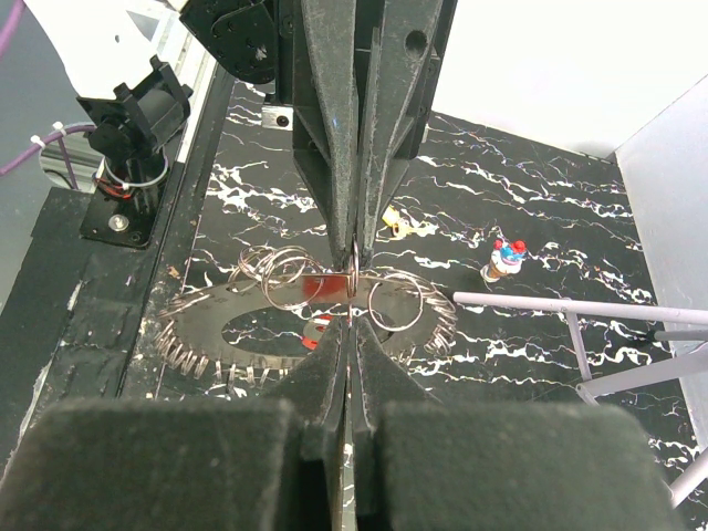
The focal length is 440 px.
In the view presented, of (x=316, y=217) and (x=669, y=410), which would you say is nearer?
(x=316, y=217)

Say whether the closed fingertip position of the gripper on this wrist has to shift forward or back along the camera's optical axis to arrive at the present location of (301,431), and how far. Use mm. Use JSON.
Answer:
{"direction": "back", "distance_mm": 108}

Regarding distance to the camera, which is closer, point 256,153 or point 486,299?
point 486,299

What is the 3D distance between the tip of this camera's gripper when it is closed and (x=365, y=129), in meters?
0.068

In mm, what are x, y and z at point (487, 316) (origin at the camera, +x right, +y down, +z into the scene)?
(177, 63, 577)

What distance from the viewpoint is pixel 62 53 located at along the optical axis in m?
0.353

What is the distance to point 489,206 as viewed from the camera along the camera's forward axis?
0.665 meters

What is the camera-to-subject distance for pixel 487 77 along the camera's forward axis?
2.332 ft

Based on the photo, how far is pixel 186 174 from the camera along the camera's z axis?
536mm

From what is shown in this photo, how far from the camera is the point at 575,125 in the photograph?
2.600 feet

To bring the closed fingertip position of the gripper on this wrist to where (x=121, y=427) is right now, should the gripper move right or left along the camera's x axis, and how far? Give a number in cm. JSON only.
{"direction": "left", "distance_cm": 1.6}

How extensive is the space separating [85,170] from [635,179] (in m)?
0.873

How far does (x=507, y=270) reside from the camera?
1.833ft

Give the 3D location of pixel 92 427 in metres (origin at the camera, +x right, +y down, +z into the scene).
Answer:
(-0.019, 0.012, 0.032)

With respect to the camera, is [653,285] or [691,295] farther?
[653,285]

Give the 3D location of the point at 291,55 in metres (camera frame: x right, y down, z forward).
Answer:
(-0.027, -0.090, 0.181)

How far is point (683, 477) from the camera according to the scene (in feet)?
1.278

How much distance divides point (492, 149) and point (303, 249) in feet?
1.290

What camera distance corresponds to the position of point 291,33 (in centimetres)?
17.2

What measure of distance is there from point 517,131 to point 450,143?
15.5 centimetres

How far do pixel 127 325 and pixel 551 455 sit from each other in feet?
1.582

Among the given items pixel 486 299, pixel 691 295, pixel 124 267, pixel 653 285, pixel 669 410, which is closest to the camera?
pixel 124 267

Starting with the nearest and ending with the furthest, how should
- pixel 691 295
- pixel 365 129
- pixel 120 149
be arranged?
pixel 365 129 → pixel 120 149 → pixel 691 295

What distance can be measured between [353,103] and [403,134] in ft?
0.074

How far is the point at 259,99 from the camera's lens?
2.014 ft

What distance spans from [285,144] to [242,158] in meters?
0.067

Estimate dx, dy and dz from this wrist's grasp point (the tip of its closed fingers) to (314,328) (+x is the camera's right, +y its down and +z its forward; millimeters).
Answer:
(-44, 46, 345)
